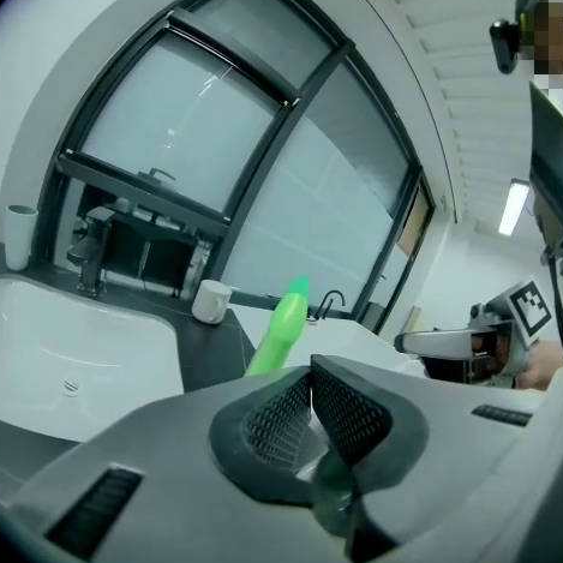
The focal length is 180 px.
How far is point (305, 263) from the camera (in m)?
1.36
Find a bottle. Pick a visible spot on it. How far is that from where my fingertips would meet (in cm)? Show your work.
Where the fingertips would meet: at (322, 352), depth ≈ 11.0 cm
Bottle: at (279, 339), depth ≈ 19.5 cm
Ahead = object depth - fingertip depth = 19.5 - 11.0 = 8.5 cm
Right of the fingertips ≈ -4.3 cm
Down from the fingertips ≈ 2.5 cm
Straight-line distance = sqrt(ahead^2 + right^2 + down^2) = sqrt(8.5^2 + (-4.3)^2 + 2.5^2) = 9.8 cm
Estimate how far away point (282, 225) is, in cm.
112.9
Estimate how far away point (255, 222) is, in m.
1.01
